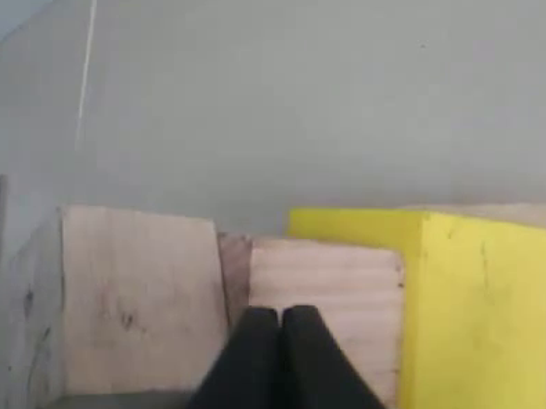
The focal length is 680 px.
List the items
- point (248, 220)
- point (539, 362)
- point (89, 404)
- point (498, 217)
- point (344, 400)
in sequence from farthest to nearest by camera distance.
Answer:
point (248, 220) → point (498, 217) → point (539, 362) → point (89, 404) → point (344, 400)

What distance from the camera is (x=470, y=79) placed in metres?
0.351

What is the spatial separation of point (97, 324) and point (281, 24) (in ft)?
1.295

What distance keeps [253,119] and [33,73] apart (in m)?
0.654

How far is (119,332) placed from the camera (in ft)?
0.479

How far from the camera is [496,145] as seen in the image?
0.333 m

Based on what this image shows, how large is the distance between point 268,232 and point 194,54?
0.706ft

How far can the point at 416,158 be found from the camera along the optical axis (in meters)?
0.376

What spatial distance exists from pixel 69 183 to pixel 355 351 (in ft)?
2.401

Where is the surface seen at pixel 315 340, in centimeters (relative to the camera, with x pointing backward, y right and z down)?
(-10.3, 0.6, 2.0)

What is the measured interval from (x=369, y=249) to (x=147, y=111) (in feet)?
1.769

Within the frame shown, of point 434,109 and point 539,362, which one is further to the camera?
point 434,109

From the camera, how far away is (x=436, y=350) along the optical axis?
185 millimetres

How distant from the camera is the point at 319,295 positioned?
0.552 feet

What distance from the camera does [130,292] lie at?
14.8 cm

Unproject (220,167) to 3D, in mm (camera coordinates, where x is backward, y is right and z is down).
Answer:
(-550, -43, -30)

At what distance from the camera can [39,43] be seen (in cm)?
104.9

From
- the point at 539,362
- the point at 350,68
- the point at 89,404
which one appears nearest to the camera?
the point at 89,404

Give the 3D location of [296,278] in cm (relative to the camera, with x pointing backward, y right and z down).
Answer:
(-16.4, 0.6, 1.8)

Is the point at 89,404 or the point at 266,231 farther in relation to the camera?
the point at 266,231

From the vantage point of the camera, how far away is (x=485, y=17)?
34.7 cm

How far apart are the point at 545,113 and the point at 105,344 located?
24.4cm

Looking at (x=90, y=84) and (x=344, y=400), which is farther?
(x=90, y=84)
